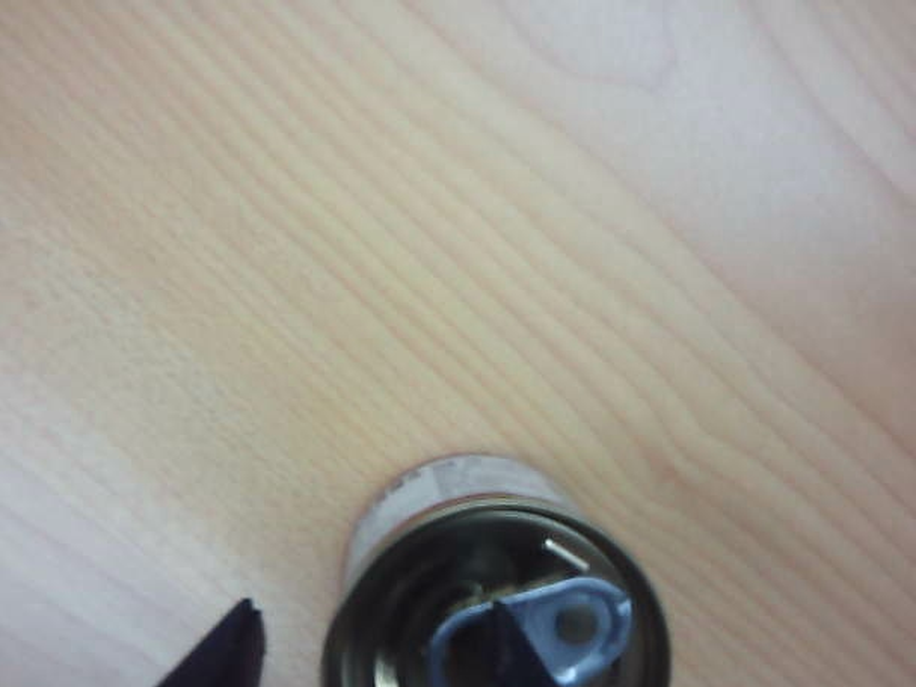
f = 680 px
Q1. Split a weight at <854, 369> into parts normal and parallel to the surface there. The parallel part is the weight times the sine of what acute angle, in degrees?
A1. ~0 degrees

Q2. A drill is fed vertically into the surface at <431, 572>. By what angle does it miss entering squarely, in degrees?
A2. ~3 degrees

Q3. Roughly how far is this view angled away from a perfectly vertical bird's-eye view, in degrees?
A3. ~8 degrees

